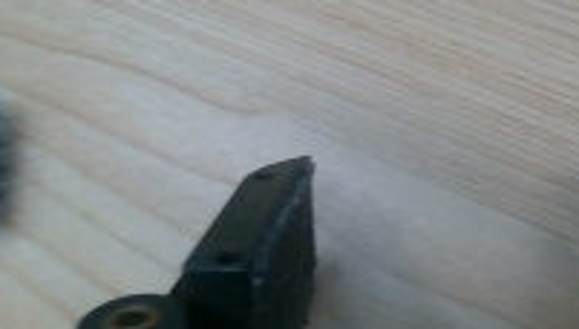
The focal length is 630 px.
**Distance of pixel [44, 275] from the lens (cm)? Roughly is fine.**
12

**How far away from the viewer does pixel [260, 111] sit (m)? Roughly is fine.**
0.13

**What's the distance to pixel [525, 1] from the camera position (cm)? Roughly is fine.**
14

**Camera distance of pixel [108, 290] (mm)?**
115

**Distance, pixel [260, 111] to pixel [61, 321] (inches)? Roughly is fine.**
2

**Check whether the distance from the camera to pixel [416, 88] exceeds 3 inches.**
yes

